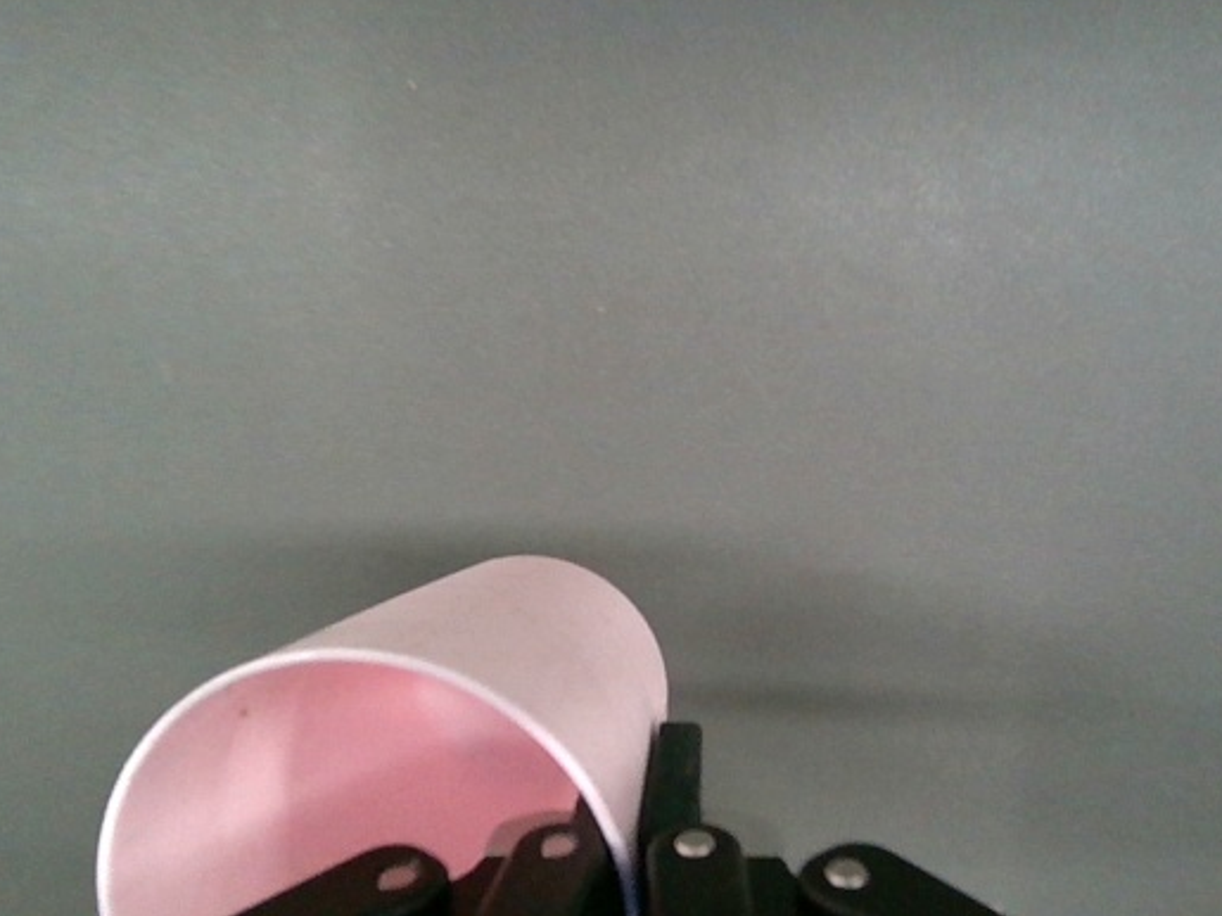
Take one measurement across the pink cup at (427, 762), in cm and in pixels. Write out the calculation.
Physical span ≈ 7.3 cm
Endpoints: (126, 762), (644, 762)
Span in the image = 644 - 126 = 518 px
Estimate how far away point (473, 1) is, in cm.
26.0
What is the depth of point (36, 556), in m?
0.284
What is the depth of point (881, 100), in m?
0.257
